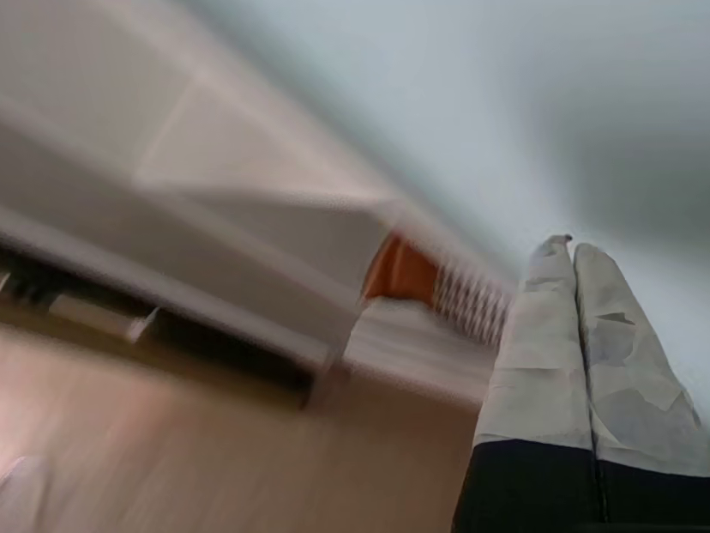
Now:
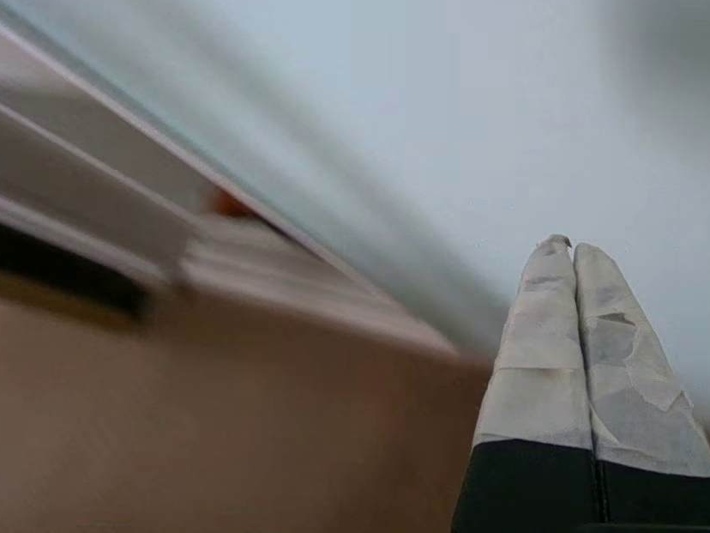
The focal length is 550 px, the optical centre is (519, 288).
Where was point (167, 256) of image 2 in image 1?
[331, 340]
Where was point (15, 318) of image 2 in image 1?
[210, 397]
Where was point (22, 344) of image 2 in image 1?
[214, 422]
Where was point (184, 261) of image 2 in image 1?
[345, 344]
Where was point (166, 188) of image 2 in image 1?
[330, 274]
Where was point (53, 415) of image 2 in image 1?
[234, 494]
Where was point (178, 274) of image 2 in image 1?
[341, 357]
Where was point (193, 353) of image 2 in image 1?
[353, 437]
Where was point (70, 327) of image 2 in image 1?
[251, 407]
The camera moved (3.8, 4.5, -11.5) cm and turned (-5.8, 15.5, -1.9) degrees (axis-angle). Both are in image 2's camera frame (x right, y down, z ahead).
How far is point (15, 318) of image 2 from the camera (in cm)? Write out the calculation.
Match in image 1: (210, 397)
Lens distortion: too large to triangulate
Depth ≈ 121.5 cm
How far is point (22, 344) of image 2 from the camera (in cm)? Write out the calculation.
Match in image 1: (214, 422)
Lens distortion: too large to triangulate
Depth ≈ 118.7 cm
